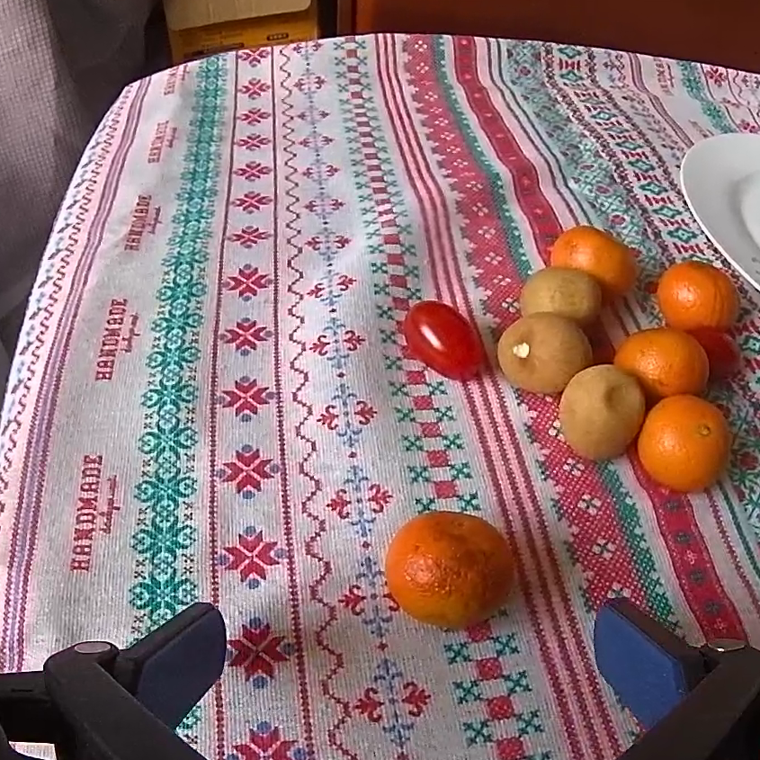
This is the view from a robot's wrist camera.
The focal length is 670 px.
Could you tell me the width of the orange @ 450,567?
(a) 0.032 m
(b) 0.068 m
a
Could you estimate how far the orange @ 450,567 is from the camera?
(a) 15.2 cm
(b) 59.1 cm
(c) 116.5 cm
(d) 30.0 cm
a
